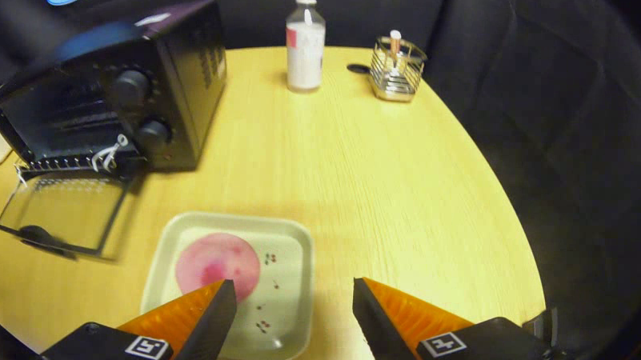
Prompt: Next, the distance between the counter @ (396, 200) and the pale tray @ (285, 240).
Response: That's roughly 13.4 cm.

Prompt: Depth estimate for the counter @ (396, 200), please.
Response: The camera is 29.0 cm from the counter @ (396, 200).

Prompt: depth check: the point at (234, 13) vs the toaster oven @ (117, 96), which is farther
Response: I'd go with the point at (234, 13).

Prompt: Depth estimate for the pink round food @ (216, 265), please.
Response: Estimated at 22.3 cm.

